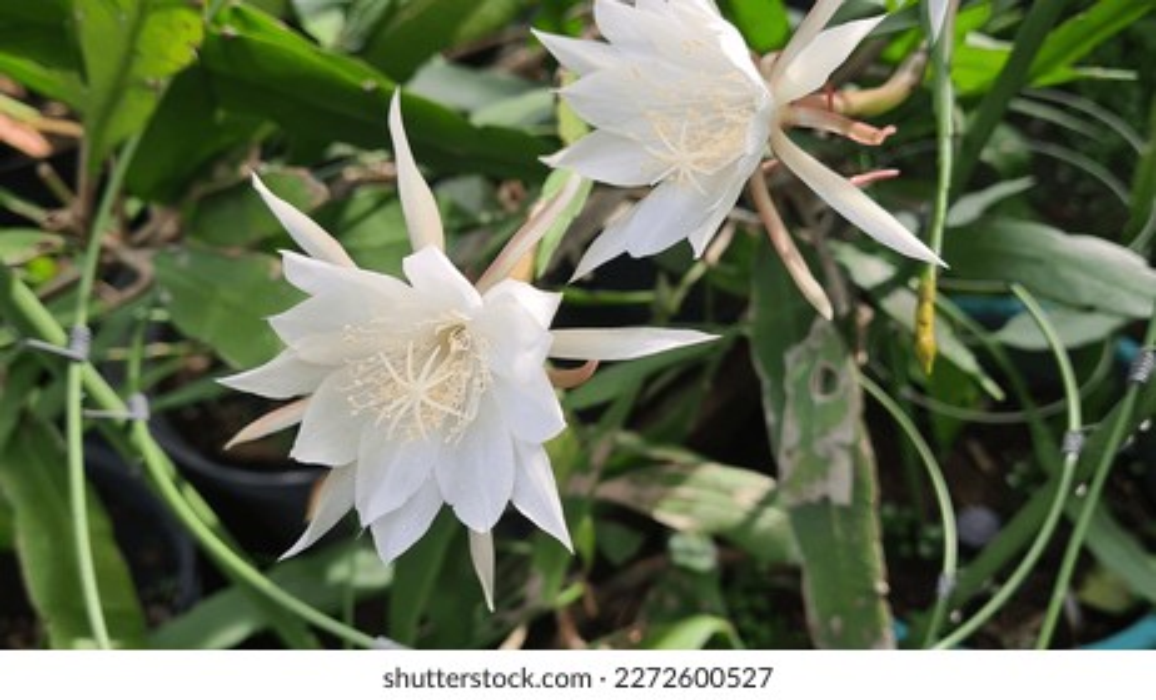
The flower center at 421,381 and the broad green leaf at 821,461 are 19.7 cm apart.
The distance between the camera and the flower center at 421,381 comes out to 66.0 cm.
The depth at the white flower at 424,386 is 65.9 cm.
